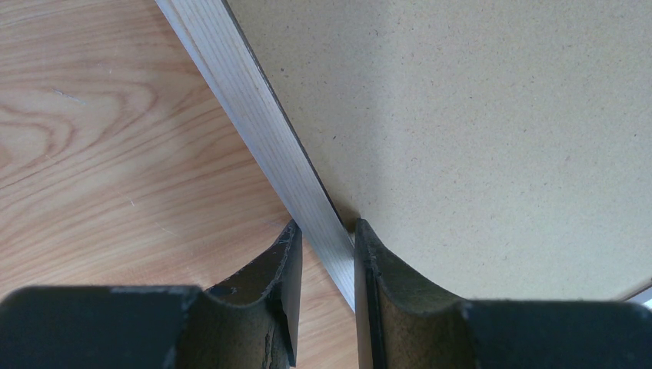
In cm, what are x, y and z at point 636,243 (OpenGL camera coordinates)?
(21.0, -3.8, -22.7)

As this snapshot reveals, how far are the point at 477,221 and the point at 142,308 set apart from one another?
17.3 cm

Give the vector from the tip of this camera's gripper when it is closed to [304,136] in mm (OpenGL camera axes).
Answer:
(-10, 37, 19)

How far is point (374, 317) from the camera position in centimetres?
8.0

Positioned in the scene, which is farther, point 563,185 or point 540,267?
point 540,267

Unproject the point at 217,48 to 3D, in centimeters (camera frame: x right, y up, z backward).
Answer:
(-3.6, 4.4, -10.4)

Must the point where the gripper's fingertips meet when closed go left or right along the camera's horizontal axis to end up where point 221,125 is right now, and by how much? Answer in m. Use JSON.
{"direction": "left", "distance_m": 0.040}

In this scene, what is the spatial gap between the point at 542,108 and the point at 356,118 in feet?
0.293

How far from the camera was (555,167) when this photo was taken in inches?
6.75

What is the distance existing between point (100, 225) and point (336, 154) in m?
0.096

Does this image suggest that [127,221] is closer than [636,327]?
No

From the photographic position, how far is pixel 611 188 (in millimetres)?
191

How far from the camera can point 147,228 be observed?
13.4cm

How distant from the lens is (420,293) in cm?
7.2

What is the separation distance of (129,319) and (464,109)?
0.461 ft

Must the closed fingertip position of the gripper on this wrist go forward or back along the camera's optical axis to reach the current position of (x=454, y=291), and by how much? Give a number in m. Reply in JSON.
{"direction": "forward", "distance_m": 0.051}

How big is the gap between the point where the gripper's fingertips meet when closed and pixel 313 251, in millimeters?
21

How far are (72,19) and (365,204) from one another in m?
0.122

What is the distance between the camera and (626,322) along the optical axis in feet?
0.106

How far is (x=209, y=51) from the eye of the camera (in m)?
0.104

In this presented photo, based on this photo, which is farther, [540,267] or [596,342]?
[540,267]

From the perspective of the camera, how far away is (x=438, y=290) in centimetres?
7.6

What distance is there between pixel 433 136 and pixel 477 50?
3.7 cm

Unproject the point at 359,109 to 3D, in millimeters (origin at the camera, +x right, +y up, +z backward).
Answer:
(11, 30, -129)

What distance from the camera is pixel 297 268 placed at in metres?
0.117

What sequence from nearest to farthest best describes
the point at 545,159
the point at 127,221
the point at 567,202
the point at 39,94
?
the point at 39,94, the point at 127,221, the point at 545,159, the point at 567,202

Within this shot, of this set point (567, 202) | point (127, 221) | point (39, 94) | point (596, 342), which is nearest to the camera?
point (596, 342)
